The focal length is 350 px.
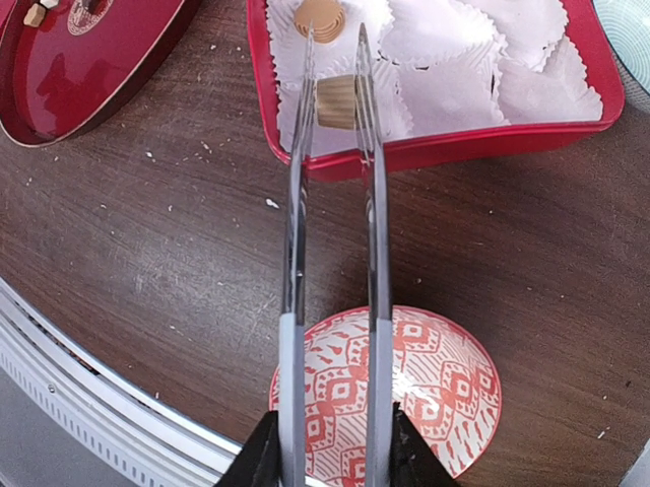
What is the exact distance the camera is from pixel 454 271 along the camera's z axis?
19.7 cm

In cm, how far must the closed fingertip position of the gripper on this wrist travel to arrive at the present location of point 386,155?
11.5

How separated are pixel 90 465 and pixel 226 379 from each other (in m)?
0.253

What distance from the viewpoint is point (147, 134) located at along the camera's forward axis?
0.223 m

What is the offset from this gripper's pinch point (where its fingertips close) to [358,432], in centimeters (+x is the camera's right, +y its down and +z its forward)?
(1.6, 6.5, 10.0)

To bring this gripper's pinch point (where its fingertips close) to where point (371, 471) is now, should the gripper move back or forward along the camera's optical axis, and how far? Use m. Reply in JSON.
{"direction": "back", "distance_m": 0.024}

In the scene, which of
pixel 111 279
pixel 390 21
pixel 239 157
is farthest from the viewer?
pixel 111 279

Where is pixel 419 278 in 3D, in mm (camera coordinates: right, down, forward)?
(54, 22, 201)

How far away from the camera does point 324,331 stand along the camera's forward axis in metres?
0.165

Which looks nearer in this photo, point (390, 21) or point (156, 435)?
point (390, 21)

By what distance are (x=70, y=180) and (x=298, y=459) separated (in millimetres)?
297

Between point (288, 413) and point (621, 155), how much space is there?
0.251m

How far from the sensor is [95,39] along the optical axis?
224 mm

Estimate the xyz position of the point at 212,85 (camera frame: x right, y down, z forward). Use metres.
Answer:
(-0.081, -0.107, 0.212)

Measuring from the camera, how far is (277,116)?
173 millimetres

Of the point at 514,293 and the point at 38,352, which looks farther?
the point at 38,352

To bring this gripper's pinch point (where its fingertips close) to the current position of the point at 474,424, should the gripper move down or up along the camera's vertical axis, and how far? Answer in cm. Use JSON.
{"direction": "down", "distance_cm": 4.4}

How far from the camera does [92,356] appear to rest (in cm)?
24.8

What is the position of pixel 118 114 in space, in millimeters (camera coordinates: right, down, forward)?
(-169, -101, 226)

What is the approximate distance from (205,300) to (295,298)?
167 millimetres

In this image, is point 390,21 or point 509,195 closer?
point 390,21

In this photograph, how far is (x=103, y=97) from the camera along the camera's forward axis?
8.84 inches

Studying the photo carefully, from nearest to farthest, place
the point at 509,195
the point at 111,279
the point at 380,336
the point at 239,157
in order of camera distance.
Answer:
the point at 380,336 → the point at 509,195 → the point at 239,157 → the point at 111,279

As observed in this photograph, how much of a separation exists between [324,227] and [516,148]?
0.122 m

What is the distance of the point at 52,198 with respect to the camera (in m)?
0.245

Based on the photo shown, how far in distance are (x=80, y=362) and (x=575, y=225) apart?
419mm

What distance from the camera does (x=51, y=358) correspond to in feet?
0.856
